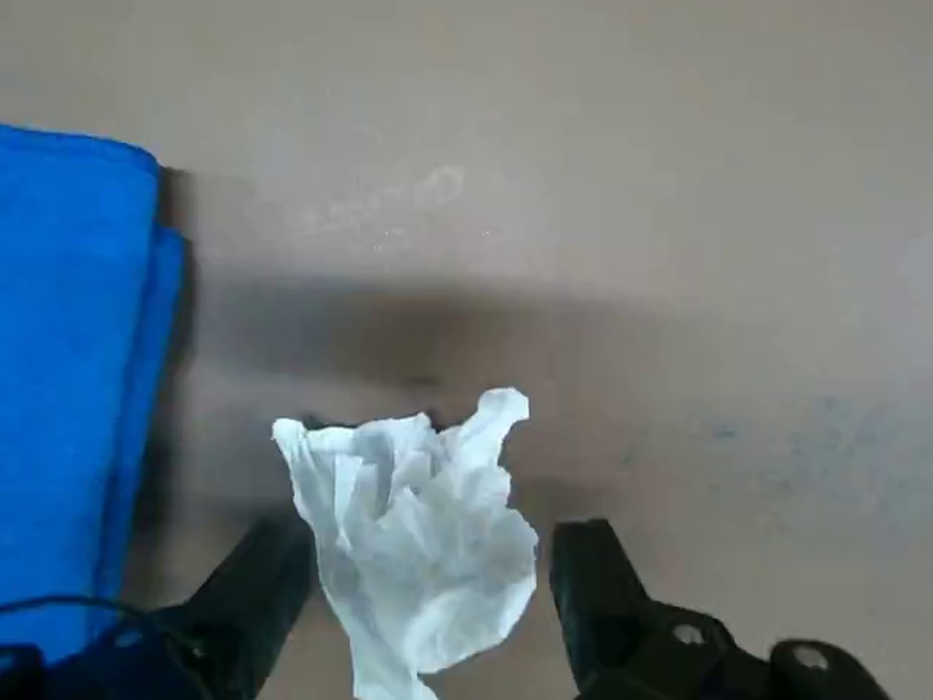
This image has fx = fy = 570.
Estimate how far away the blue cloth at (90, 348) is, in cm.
16.0
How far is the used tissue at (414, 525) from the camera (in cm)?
17.2
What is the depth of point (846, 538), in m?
0.209
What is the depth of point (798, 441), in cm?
20.2
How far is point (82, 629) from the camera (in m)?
0.163
